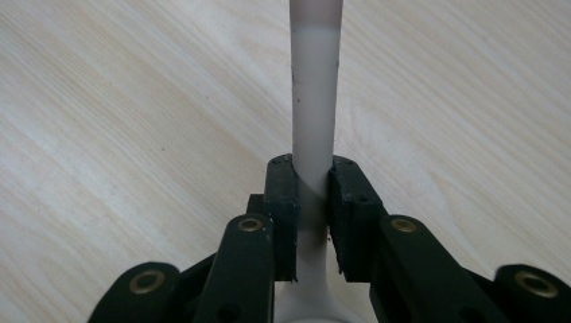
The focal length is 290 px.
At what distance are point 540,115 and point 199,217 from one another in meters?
0.257

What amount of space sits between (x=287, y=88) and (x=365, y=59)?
0.200 ft

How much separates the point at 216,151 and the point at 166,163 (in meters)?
0.031

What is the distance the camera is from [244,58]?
197 millimetres

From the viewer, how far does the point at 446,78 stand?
0.213 m

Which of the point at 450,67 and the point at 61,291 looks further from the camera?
the point at 450,67

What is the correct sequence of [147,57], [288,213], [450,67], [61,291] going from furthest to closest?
1. [450,67]
2. [147,57]
3. [61,291]
4. [288,213]

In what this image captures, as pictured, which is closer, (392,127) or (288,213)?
(288,213)

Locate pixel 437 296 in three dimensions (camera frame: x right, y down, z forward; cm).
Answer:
(2.6, 2.4, 5.1)

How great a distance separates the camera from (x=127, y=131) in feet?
0.588

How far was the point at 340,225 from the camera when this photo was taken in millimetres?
82

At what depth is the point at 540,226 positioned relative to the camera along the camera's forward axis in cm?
20.4

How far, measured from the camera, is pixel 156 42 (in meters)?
0.191

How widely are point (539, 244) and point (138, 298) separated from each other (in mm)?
254

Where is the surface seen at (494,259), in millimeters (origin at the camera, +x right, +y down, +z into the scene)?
(142, 66, 196)

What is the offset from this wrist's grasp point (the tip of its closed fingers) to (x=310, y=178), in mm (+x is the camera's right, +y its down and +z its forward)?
(-1, -1, -21)

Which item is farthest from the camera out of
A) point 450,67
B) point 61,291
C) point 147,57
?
point 450,67

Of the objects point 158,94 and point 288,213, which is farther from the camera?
point 158,94

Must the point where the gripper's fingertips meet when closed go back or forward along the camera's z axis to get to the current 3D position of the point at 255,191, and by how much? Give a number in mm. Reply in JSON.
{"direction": "forward", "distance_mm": 71}

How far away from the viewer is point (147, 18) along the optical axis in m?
0.193

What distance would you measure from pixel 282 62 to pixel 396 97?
0.275ft

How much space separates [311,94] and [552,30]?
0.879 ft

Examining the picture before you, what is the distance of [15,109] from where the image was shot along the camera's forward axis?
0.174 metres

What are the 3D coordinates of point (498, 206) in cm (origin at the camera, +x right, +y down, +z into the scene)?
(14.9, 3.2, 20.2)

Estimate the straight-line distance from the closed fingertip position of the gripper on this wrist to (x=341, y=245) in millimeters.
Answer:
37

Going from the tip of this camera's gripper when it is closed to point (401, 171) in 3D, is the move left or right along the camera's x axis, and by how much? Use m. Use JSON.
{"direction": "right", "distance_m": 0.070}

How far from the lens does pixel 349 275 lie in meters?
0.080
